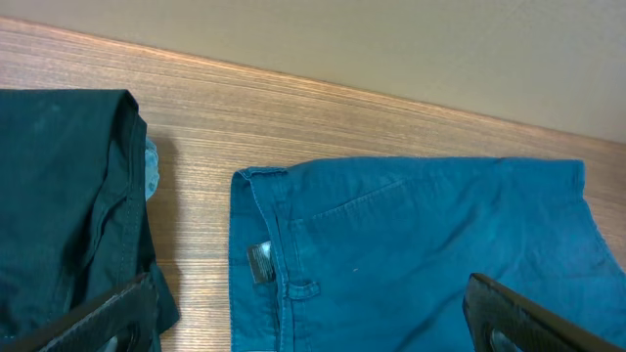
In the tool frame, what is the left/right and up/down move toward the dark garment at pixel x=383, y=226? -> right: 0.077 m, then down: 0.129 m
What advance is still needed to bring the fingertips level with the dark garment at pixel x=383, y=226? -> roughly 0.217 m
